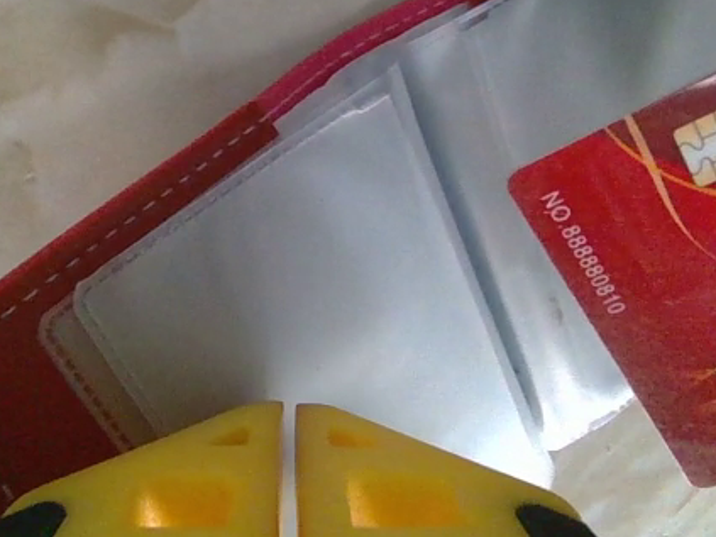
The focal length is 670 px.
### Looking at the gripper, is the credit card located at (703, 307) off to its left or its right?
right

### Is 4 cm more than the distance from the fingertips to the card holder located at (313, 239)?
Yes

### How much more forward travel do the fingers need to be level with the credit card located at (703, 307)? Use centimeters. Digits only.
1.8

